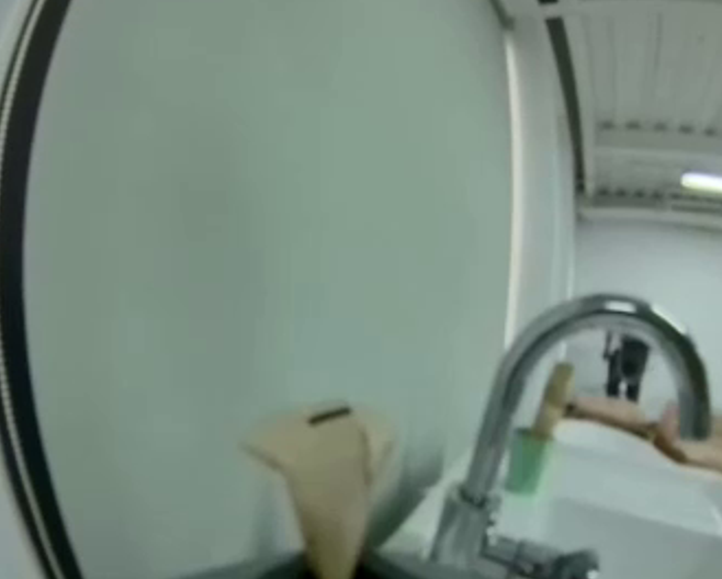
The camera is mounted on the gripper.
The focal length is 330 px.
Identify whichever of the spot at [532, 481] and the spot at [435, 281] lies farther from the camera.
The spot at [435, 281]

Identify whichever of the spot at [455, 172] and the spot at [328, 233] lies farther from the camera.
The spot at [455, 172]

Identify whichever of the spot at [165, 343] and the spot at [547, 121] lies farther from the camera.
The spot at [547, 121]

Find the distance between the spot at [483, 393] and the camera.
Roughly 1.145 m

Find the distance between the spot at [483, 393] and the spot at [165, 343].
Roughly 1.154 m

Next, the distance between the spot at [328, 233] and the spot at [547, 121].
Roughly 1.497 m

